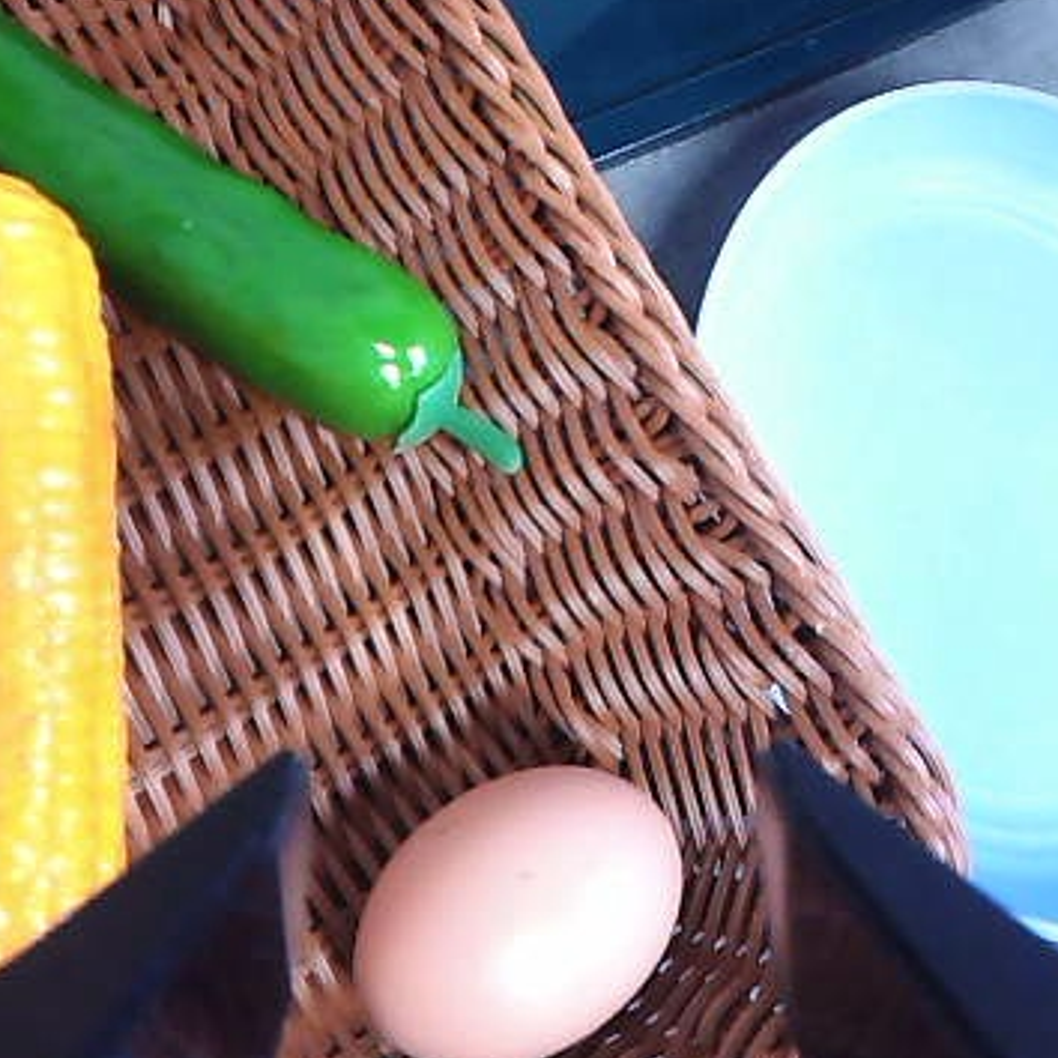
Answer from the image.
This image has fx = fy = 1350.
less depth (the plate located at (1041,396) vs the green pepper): the green pepper
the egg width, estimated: 0.058 metres
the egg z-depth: 0.215 metres
